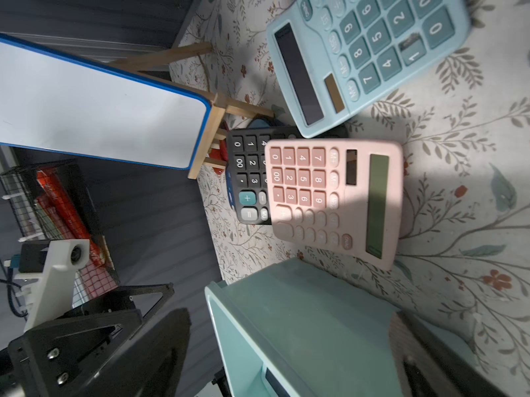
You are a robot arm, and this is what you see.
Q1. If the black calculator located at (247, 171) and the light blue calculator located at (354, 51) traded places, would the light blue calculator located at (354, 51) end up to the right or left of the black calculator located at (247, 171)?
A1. left

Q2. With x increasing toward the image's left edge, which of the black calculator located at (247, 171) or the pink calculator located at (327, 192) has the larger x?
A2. the black calculator

